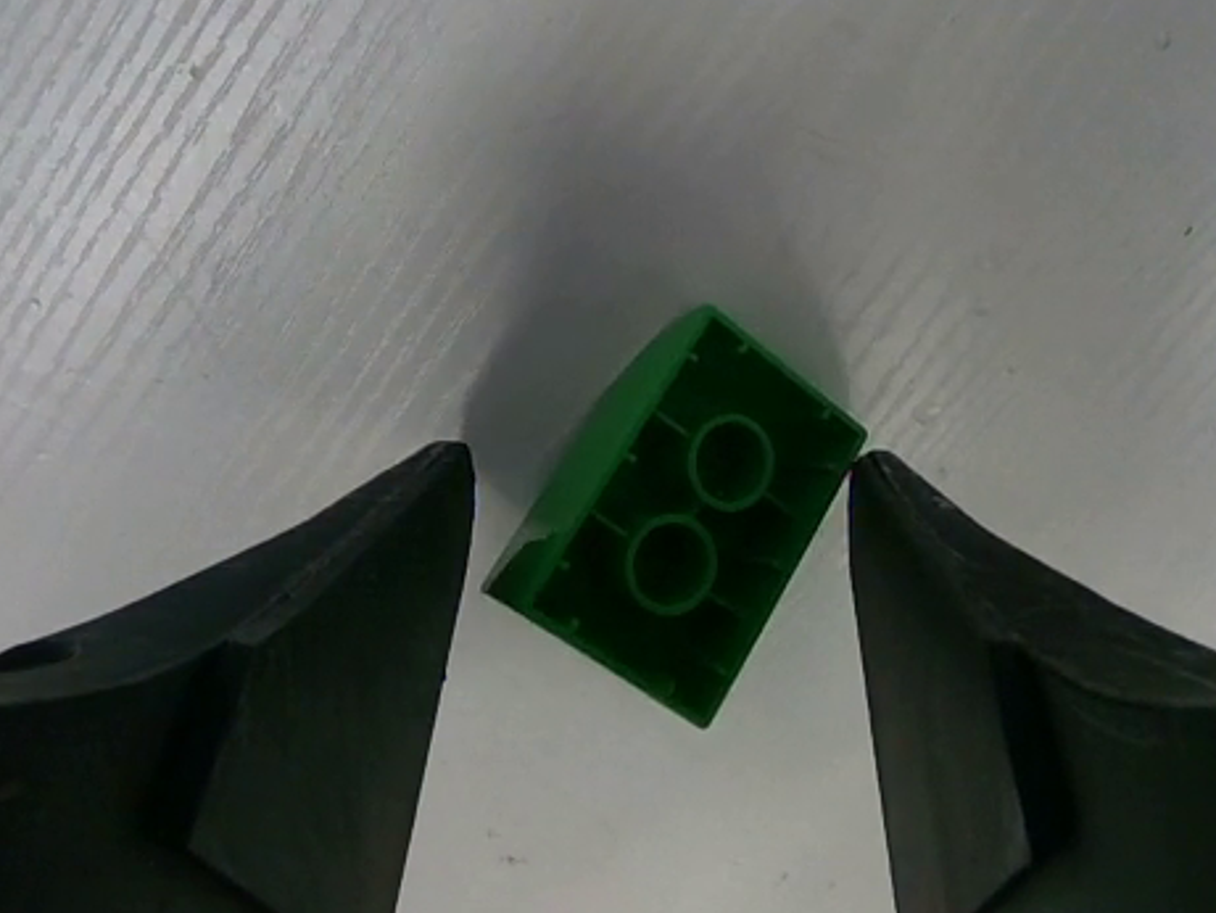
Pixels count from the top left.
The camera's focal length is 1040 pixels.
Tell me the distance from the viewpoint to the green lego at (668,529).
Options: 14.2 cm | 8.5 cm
14.2 cm
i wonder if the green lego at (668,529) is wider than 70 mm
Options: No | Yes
No
